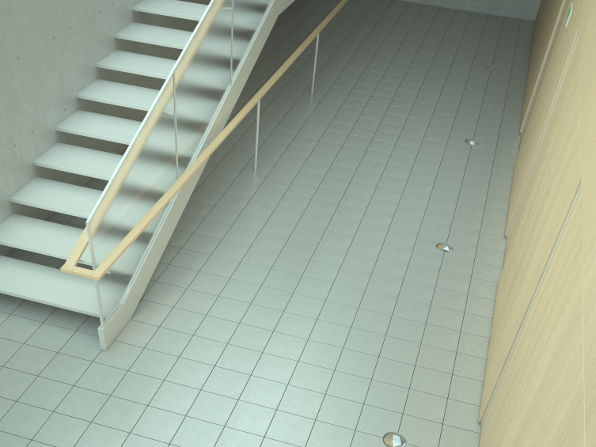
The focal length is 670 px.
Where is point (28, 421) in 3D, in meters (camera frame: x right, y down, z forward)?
(-2.04, 1.42, 4.83)

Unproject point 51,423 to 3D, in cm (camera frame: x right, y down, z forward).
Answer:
(-187, 143, 484)

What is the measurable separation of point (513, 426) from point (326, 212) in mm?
4612

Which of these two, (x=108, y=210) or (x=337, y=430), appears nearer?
(x=337, y=430)

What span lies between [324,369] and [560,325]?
2.60 meters

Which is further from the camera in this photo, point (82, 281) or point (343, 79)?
point (343, 79)

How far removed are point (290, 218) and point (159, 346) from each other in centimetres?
262

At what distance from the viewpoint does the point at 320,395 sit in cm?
539

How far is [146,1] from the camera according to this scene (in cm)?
900

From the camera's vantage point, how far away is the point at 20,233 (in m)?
6.51

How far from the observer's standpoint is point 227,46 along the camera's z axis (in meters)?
7.53

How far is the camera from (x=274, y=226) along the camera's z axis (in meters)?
7.71

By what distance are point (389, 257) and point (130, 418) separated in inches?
136

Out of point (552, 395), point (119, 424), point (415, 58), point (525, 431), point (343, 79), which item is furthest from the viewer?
point (415, 58)

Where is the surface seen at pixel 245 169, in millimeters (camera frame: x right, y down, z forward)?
(-643, -614, 8853)

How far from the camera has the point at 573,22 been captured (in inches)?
298

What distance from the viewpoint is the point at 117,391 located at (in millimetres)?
5216

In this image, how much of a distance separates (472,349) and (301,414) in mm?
1837

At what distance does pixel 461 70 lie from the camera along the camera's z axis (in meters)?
12.7

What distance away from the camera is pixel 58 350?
559cm

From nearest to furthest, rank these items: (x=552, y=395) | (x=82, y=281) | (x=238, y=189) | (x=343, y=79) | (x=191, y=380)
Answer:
(x=552, y=395) < (x=191, y=380) < (x=82, y=281) < (x=238, y=189) < (x=343, y=79)

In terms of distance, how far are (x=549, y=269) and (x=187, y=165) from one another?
3.71m
